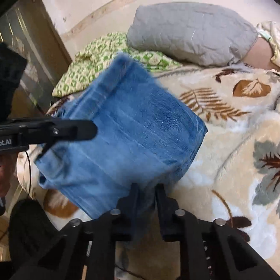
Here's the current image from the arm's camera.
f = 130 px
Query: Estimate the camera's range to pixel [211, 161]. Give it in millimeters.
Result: 154 millimeters
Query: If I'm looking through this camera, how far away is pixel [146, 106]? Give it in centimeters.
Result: 12.4 centimeters
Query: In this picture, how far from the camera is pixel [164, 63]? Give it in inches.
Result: 18.1 inches
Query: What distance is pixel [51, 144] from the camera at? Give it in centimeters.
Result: 10.0 centimeters
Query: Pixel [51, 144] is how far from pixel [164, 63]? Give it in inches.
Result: 20.0 inches
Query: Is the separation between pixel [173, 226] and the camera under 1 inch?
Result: no
